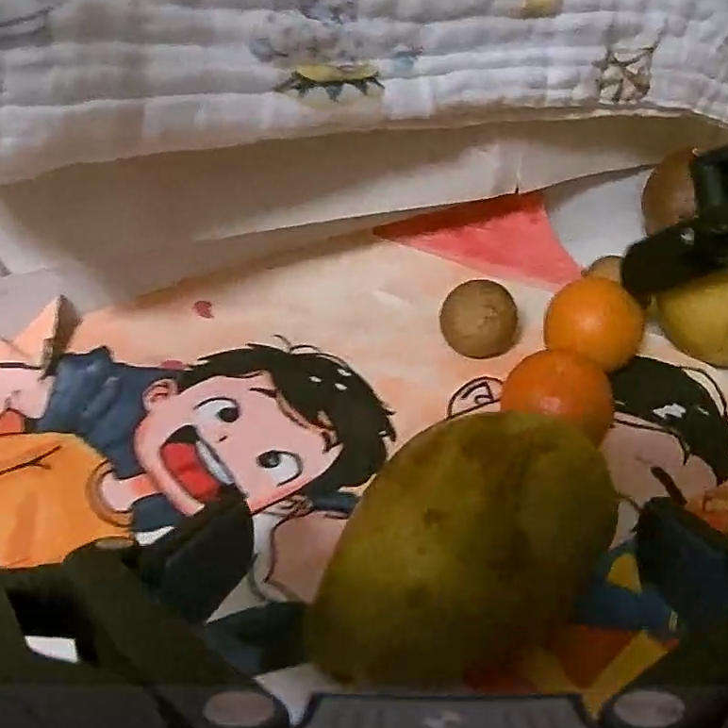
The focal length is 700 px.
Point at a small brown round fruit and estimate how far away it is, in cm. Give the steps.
Location: (478, 317)
Opposite edges: (440, 324), (518, 315)
Size in pixels = sqrt((518 - 440)**2 + (324 - 315)**2) = 79 px
Real size ~ 2.8 cm
Depth = focal length * real size / size in pixels = 700 * 2.8 / 79 = 24.8 cm
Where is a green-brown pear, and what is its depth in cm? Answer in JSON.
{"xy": [467, 546], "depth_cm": 11.4}
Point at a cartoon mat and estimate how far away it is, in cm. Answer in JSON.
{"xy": [61, 438], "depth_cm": 19.5}
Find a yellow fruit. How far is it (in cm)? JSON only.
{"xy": [726, 320], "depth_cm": 22.3}
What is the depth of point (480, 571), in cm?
11.3
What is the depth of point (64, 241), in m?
0.19
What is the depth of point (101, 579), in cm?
8.1
